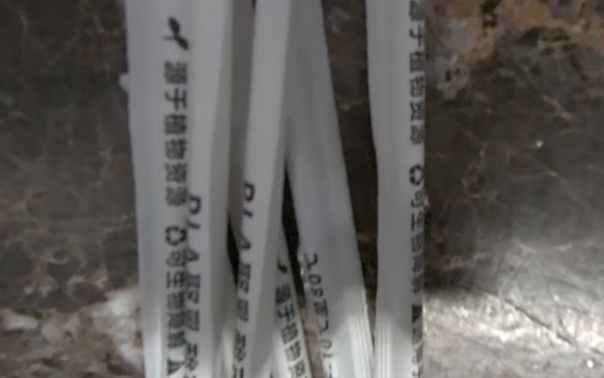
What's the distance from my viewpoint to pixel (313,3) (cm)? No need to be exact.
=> 10
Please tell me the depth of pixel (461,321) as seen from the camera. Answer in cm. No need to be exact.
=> 12
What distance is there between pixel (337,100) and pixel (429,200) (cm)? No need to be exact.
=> 3
